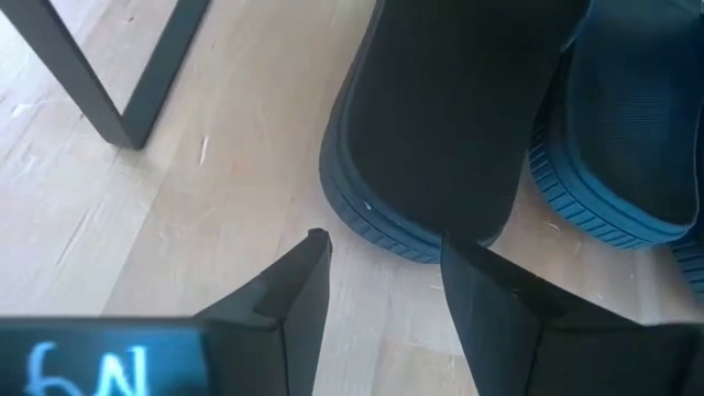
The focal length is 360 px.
1. Turn this picture upside down. Is the black slide located at column 446, row 84 then on the left or right of the dark slide located at column 612, row 150?
right
2. To push the dark slide located at column 612, row 150 away from the black slide located at column 446, row 84, should I put my hand on the left or right side of the dark slide located at column 612, row 150, as seen from the camera?
left
3. If rows were numbered upward starting from the bottom edge, which of the dark slide located at column 612, row 150 or the black slide located at column 446, row 84 would be in a lower-numbered row?
the dark slide
4. If a level laser beam moves downward across the image from its top, which of the black slide located at column 446, row 84 or the dark slide located at column 612, row 150 does it cross first?
the black slide
